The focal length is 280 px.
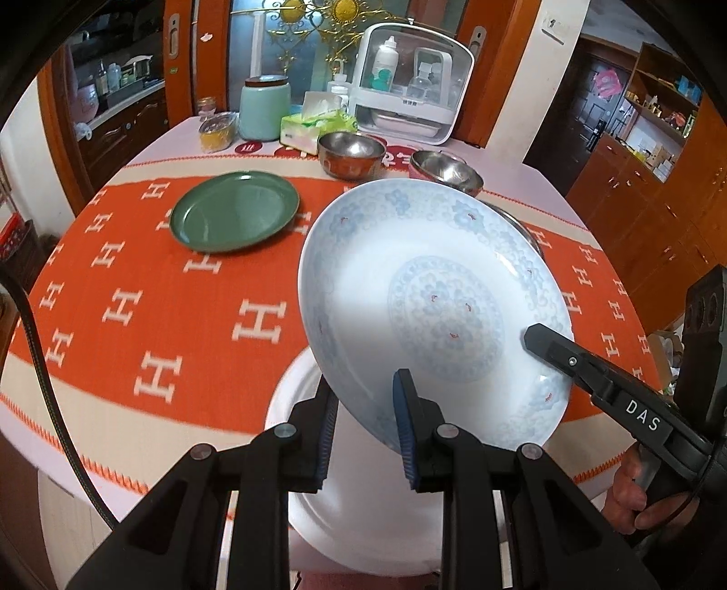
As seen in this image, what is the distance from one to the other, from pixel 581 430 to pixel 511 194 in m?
0.51

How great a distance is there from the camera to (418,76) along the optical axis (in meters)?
0.47

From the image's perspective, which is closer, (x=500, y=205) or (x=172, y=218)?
(x=172, y=218)

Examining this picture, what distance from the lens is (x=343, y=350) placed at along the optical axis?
0.13 m

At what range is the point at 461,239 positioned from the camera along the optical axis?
7.19 inches

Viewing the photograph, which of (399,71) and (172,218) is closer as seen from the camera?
(172,218)

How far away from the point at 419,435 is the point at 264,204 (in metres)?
0.35

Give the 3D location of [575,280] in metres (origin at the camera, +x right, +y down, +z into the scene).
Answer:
(0.387, -0.049, 0.397)

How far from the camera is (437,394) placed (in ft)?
0.44

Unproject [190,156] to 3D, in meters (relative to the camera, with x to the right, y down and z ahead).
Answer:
(-0.338, -0.298, 0.415)

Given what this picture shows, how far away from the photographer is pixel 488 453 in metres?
0.07

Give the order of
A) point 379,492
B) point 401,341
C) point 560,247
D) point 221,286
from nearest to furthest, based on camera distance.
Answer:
point 401,341, point 379,492, point 221,286, point 560,247

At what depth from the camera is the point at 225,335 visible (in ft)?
0.78

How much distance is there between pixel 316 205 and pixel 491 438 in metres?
0.35

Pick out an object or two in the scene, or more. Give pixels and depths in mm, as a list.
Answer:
- green plate [235, 211]: 329 mm
- plain white plate [354, 513]: 167 mm
- tissue box [317, 127]: 417 mm
- mint jar [263, 106]: 408 mm
- white storage case [409, 106]: 497 mm
- yellow tin [218, 131]: 404 mm

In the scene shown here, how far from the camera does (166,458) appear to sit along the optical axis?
16.3 centimetres

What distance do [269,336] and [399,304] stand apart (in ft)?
0.47

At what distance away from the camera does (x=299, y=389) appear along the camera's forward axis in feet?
0.68
